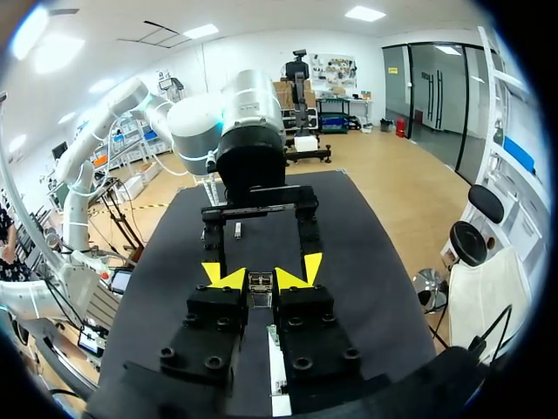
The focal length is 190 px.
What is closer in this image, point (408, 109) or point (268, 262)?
point (268, 262)

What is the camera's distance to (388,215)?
4.792ft

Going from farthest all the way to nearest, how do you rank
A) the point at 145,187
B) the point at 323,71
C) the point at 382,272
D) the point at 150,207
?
the point at 323,71 → the point at 145,187 → the point at 150,207 → the point at 382,272

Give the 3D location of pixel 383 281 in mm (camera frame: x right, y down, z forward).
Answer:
(234, 158, 296)

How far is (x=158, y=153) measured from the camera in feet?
13.275

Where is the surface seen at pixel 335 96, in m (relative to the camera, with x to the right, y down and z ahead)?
(1.490, -2.371, 3.375)

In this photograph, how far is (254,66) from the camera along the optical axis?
2.944m

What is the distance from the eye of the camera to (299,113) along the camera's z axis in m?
2.133

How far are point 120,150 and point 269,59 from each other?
3.342 m

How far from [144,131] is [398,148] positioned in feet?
18.569

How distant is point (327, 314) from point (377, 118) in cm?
498.8

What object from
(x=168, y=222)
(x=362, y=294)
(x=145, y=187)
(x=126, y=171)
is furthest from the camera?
(x=126, y=171)

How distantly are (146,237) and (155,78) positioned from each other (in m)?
3.609

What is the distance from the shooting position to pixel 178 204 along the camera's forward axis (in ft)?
2.053

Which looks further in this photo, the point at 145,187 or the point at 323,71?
the point at 323,71

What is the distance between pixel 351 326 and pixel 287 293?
26.2 centimetres

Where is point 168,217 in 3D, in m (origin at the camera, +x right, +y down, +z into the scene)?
(-0.342, 0.048, 0.572)

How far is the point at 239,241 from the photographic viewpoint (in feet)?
1.487

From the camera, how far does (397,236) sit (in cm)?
125.0

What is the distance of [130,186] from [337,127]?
158.90 inches

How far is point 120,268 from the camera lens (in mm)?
866

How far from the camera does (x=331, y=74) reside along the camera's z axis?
3.100 meters

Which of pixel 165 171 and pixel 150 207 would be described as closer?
pixel 150 207
